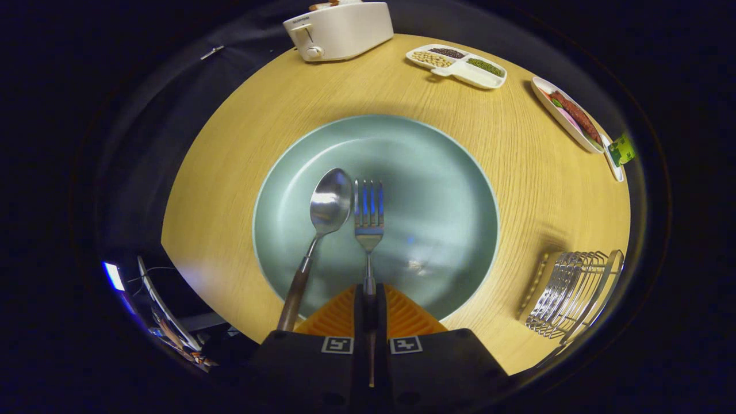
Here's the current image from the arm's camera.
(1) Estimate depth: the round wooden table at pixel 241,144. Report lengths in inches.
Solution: about 7.9 in
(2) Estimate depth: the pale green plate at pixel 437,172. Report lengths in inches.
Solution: about 6.0 in
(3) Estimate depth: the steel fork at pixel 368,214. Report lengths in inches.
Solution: about 6.0 in
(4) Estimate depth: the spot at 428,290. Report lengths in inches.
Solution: about 5.4 in
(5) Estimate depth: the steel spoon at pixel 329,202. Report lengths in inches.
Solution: about 6.1 in
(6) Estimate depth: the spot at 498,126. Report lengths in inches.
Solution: about 6.4 in
